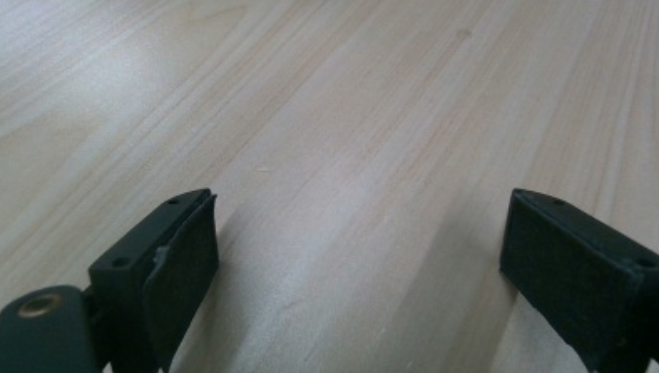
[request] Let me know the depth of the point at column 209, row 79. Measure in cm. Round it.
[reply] 14 centimetres
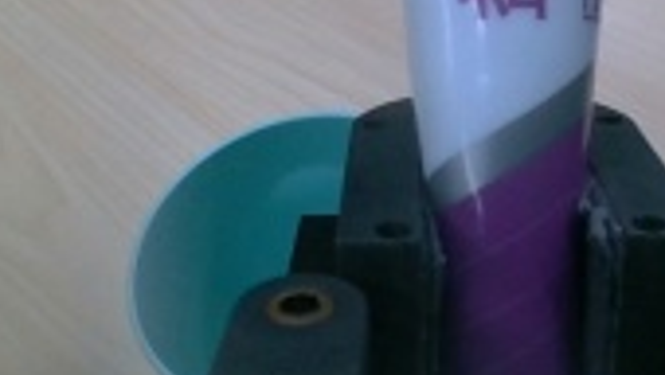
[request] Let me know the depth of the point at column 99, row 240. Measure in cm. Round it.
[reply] 35 centimetres
